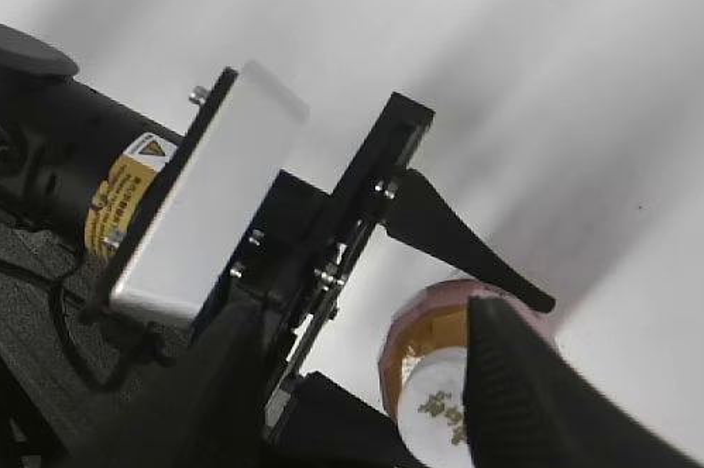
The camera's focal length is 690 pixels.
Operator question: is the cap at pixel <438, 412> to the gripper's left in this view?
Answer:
no
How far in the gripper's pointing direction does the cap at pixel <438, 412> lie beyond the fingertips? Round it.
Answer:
Around 4 cm to go.
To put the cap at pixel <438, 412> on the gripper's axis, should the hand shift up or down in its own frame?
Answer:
It's down in the gripper's frame.
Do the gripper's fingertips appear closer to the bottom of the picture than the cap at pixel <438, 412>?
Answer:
No.
